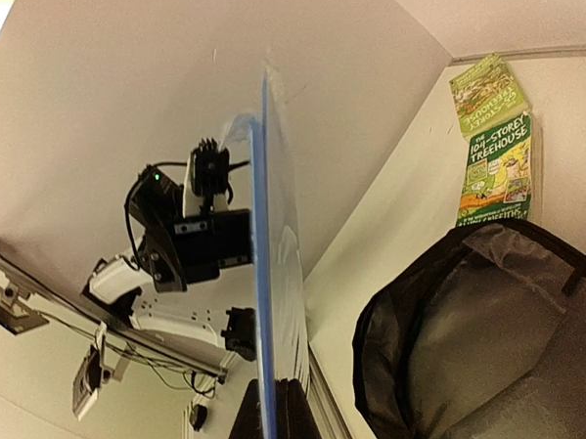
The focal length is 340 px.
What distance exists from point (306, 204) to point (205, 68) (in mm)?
375

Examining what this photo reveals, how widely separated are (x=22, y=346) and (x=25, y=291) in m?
0.693

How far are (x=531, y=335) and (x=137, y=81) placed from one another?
776 mm

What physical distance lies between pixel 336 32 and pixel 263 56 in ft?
0.573

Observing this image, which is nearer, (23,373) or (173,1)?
(173,1)

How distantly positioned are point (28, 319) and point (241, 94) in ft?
2.508

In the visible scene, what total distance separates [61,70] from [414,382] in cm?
85.8

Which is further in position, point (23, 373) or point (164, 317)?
point (23, 373)

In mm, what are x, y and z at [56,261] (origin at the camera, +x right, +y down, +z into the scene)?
(-571, 102, 672)

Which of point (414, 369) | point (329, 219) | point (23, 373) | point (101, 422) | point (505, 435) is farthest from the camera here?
point (101, 422)

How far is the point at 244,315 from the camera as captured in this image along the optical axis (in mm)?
617

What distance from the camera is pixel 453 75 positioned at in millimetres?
678

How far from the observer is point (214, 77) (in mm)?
645

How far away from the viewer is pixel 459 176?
526 millimetres

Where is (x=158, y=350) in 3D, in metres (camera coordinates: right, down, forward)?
(-0.346, 0.341, 0.784)

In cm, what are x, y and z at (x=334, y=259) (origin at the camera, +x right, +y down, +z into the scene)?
(9.1, 8.9, 74.3)

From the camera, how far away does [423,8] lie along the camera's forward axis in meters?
0.634

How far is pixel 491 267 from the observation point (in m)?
0.360

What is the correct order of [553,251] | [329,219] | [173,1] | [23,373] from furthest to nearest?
[23,373]
[329,219]
[173,1]
[553,251]

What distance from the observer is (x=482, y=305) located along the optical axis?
13.75 inches

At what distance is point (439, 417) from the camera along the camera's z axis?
0.321m

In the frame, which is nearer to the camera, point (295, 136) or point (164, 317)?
point (164, 317)

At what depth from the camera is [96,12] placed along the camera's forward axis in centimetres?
53.6
